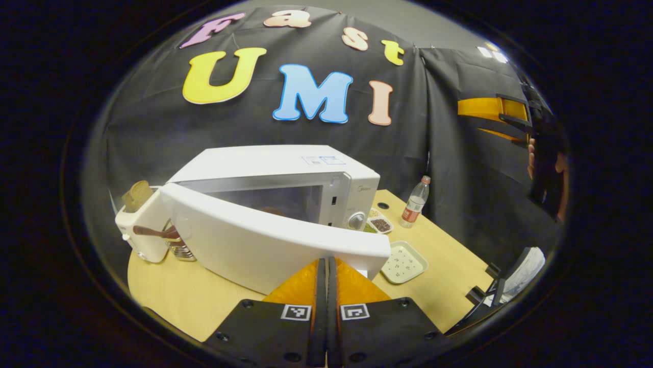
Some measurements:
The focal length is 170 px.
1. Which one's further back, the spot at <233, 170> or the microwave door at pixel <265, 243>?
That's the spot at <233, 170>.
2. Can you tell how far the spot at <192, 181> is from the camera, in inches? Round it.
Maybe 8 inches.
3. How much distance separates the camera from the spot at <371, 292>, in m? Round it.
It's roughly 0.08 metres from the lens.
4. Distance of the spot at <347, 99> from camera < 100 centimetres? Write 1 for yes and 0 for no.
1
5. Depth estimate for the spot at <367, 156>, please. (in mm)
The spot at <367, 156> sits about 875 millimetres away.
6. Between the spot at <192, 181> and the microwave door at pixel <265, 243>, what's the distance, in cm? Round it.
Roughly 19 centimetres.
